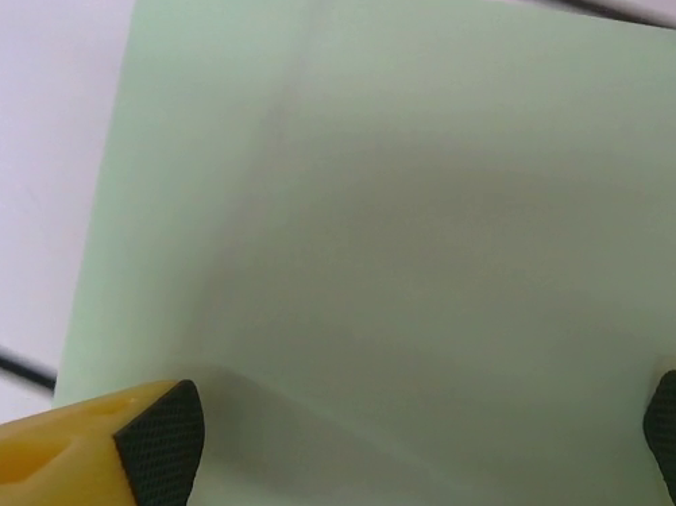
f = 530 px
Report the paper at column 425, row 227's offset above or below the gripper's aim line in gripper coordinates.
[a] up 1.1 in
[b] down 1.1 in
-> a
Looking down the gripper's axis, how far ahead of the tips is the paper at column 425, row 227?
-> 0.6 in.
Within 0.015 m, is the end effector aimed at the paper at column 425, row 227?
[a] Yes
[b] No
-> b
